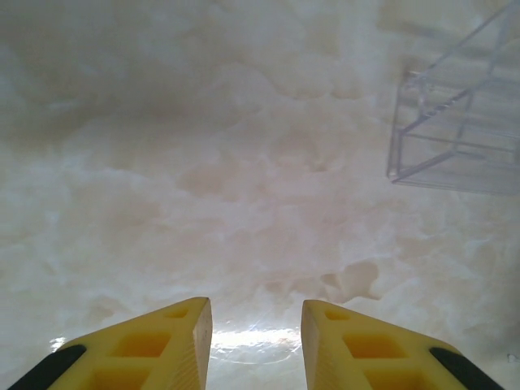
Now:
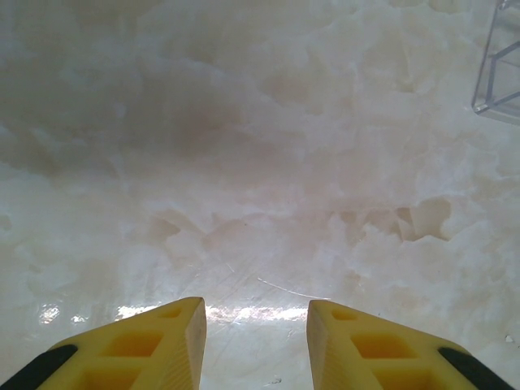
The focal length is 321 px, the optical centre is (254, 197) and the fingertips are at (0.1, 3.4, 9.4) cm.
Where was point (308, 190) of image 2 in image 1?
[231, 268]
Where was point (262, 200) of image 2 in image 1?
[188, 280]
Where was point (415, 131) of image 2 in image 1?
[332, 204]
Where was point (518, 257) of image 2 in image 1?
[456, 309]
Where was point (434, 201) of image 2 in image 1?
[359, 265]
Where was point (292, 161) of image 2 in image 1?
[213, 244]
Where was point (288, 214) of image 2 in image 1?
[213, 290]
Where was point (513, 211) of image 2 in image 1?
[443, 266]
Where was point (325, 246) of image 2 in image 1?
[253, 316]
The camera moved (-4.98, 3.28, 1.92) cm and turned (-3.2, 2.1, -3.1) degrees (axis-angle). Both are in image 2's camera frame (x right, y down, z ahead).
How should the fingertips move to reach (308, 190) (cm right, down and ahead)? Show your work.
Same point in image 1: (231, 268)
Lens distortion: small
Without the rotation = (231, 268) rotated by (3.2, -2.1, 3.1) degrees = (216, 248)
Shift in x = 216 − 308 = -92 px
Pixels from centre = 216 − 254 = -38 px
Depth = (focal length × move right − pixels from centre × move ahead) ÷ shift = (321 × (-4.98) − (-38) × 1.92) ÷ (-92) = (-1598.58 − (-72.96)) ÷ (-92) = -1525.62 ÷ (-92) = 16.6 cm
Right of the camera = (x − centre x) × depth ÷ focal length = (308 − 254) × 16.6 ÷ 321 = 2.8 cm
Down from the camera = (y − centre y) × depth ÷ focal length = (190 − 197) × 16.6 ÷ 321 = -0.4 cm
Offset = (right, down, depth) − fingertips = (2.8, -0.4, 16.6) − (0.1, 3.4, 9.4) = (2.7, -3.8, 7.2) cm
If I closed now, would that point be between the fingertips? no
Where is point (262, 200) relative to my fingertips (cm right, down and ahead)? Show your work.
Same point in image 1: (188, 280)
Lens distortion: small
Without the rotation = (188, 280) rotated by (3.2, -2.1, 3.1) degrees = (173, 258)
Shift in x = 173 − 262 = -89 px
Pixels from centre = 173 − 254 = -81 px
Depth = (focal length × move right − pixels from centre × move ahead) ÷ shift = (321 × (-4.98) − (-81) × 1.92) ÷ (-89) = (-1598.58 − (-155.52)) ÷ (-89) = -1443.06 ÷ (-89) = 16.2 cm
Right of the camera = (x − centre x) × depth ÷ focal length = (262 − 254) × 16.2 ÷ 321 = 0.4 cm
Down from the camera = (y − centre y) × depth ÷ focal length = (200 − 197) × 16.2 ÷ 321 = 0.2 cm
Offset = (right, down, depth) − fingertips = (0.4, 0.2, 16.2) − (0.1, 3.4, 9.4) = (0.3, -3.2, 6.8) cm
If I closed now, would that point be between the fingertips? no
